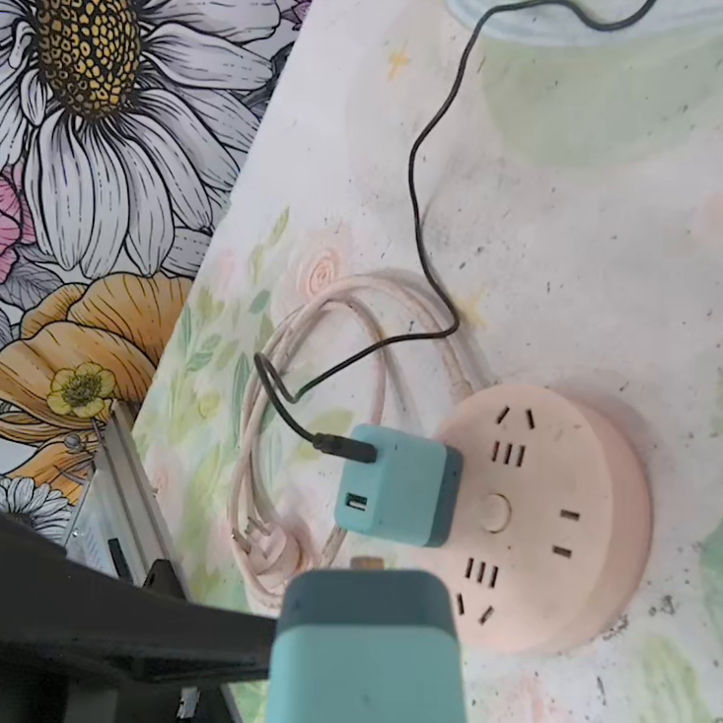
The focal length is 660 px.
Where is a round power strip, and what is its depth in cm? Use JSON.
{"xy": [539, 563], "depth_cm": 24.7}
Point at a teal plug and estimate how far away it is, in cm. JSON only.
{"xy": [400, 489], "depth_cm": 25.8}
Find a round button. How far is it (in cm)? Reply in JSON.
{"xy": [493, 510], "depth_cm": 26.6}
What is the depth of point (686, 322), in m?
0.251
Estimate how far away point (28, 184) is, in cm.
53.6
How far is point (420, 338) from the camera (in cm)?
35.7
